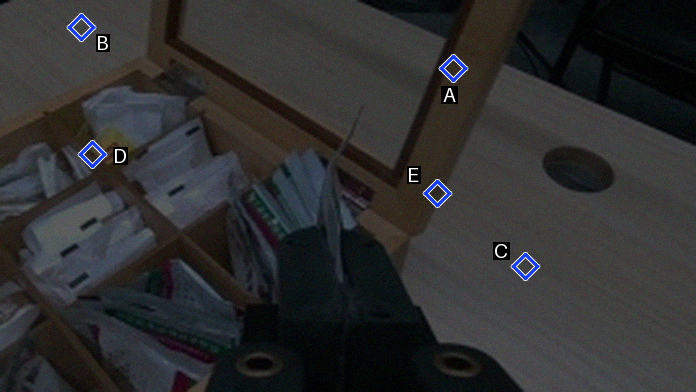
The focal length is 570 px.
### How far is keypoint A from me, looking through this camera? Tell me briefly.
It's 25.1 cm away.

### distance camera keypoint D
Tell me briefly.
The depth is 30.6 cm.

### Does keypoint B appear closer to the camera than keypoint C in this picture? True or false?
false

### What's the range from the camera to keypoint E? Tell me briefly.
Depth: 27.6 cm.

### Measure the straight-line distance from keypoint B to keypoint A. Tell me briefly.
Around 43.7 cm.

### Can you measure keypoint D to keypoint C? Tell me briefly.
27.2 cm or so.

